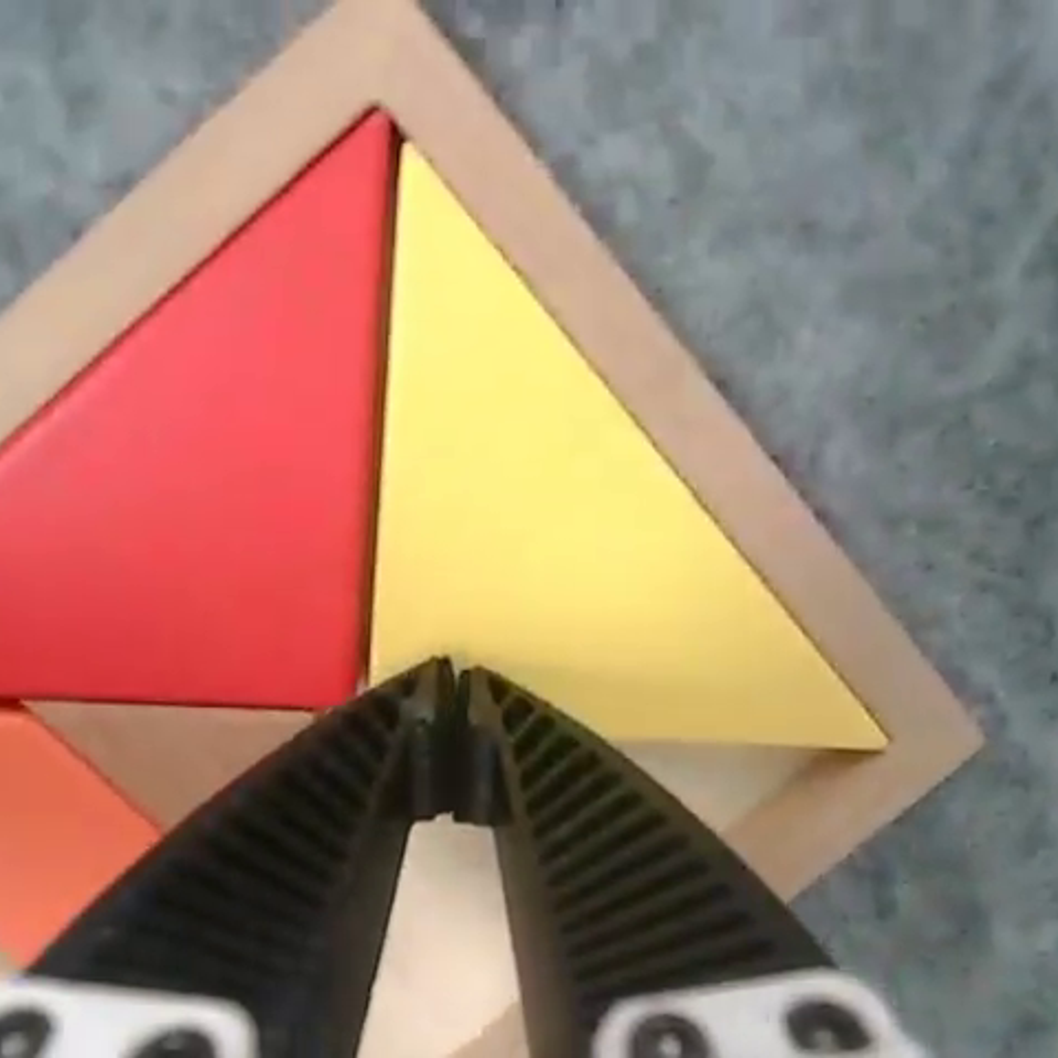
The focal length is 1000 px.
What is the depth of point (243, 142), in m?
0.12
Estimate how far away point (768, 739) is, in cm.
13.9
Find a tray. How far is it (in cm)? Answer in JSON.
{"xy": [682, 419], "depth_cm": 12.6}
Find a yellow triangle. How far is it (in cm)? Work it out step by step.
Pixel: (549, 530)
Endpoints: (368, 667), (651, 441)
Apparent size = sqrt((651 - 368)**2 + (667 - 441)**2) = 362 px
Real size ~ 4.8 cm
Distance = focal length * real size / apparent size = 1000 * 4.8 / 362 = 13.3 cm
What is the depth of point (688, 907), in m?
0.09
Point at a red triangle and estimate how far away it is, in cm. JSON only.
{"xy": [175, 508], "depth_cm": 12.5}
